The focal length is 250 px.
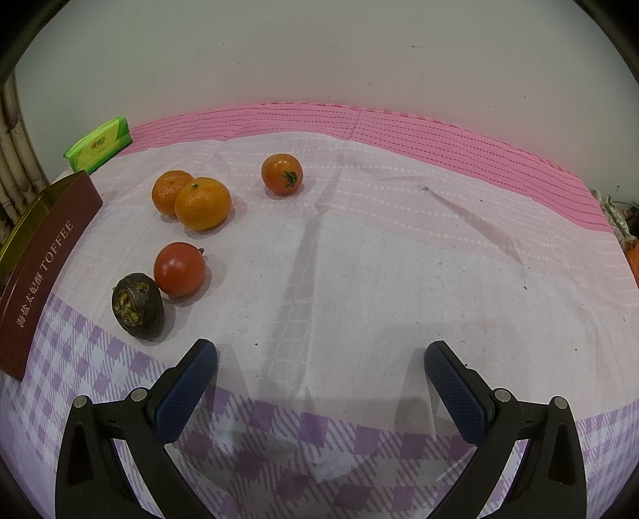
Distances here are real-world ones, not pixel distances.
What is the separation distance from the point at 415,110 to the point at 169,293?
15.24 inches

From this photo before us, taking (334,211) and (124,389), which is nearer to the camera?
(124,389)

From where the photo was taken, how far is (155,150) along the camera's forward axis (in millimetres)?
262

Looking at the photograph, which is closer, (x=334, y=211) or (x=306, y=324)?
(x=306, y=324)

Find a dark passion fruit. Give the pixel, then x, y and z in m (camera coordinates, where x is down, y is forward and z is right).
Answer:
(138,306), at (0.017, 0.095, -0.089)

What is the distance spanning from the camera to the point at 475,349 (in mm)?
107

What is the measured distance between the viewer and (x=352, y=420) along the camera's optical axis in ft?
0.298

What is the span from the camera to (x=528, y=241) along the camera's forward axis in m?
0.154

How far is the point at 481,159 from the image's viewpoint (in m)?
0.241

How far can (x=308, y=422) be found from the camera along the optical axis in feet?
0.297

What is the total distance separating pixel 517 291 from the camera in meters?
0.126

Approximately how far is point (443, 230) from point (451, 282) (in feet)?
0.137

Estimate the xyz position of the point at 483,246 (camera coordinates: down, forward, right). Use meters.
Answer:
(-0.017, 0.146, 0.115)

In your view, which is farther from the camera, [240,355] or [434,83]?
[434,83]

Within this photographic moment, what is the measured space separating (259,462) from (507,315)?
154 millimetres

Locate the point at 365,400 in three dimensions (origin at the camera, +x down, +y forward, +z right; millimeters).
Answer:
(57, 96, 19)

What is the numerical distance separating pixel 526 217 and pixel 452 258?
0.136 meters

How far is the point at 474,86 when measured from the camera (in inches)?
9.26
